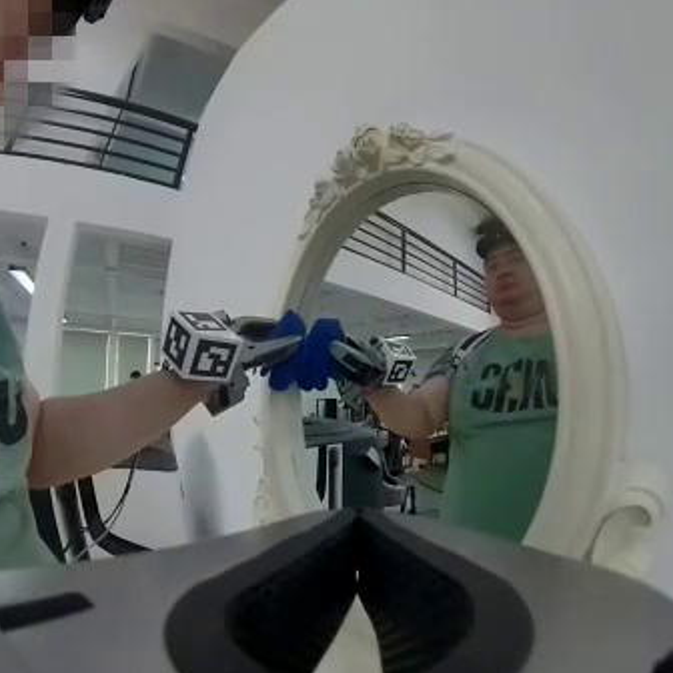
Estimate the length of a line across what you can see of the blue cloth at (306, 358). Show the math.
Actual span ≈ 11.1 cm
Edges: (306, 325), (306, 389)
Span in pixels = 389 - 325 = 64 px
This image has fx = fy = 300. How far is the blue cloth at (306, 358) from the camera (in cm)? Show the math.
Depth = focal length · actual span / span in pixels = 300 · 11.1 / 64 = 52.0 cm
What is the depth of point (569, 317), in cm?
20.0
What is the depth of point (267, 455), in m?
0.548
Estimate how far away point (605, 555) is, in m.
0.164
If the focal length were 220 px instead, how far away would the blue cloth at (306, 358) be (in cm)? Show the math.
Depth = focal length · actual span / span in pixels = 220 · 11.1 / 64 = 38.2 cm
